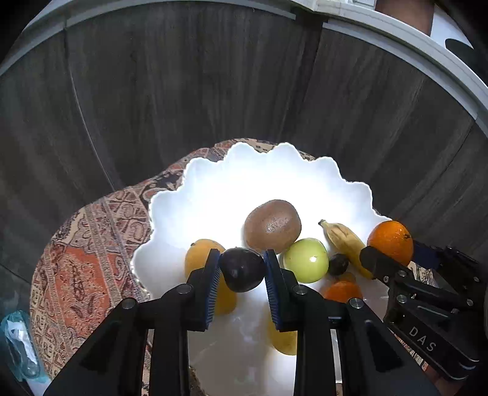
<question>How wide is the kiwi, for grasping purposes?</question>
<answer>0.062 meters</answer>
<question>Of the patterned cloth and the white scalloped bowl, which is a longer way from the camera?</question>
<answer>The patterned cloth</answer>
